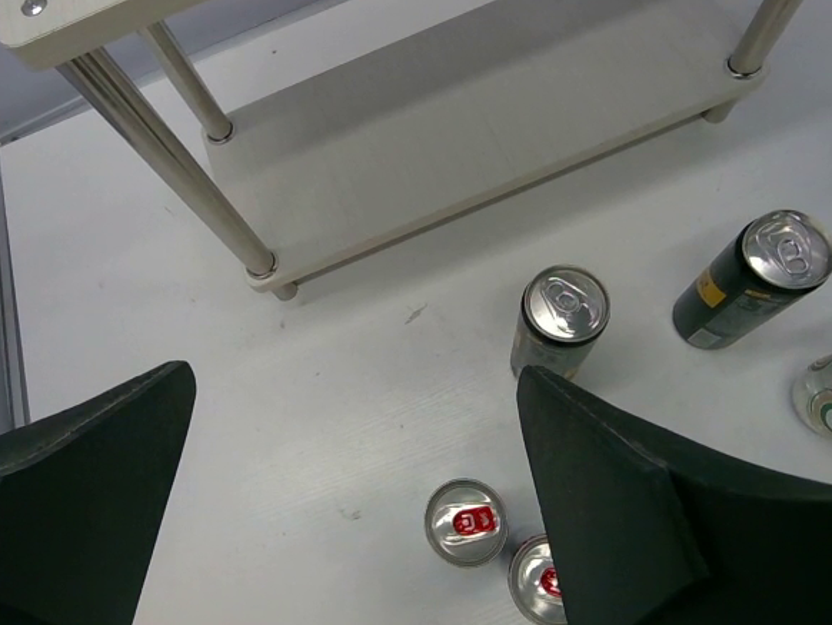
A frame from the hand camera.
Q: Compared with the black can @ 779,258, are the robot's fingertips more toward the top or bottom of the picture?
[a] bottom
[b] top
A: a
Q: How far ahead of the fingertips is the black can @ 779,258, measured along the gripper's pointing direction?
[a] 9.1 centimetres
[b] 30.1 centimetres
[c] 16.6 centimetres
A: c
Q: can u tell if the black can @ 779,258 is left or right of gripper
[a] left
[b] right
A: b
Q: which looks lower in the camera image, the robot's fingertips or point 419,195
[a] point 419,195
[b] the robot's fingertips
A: b
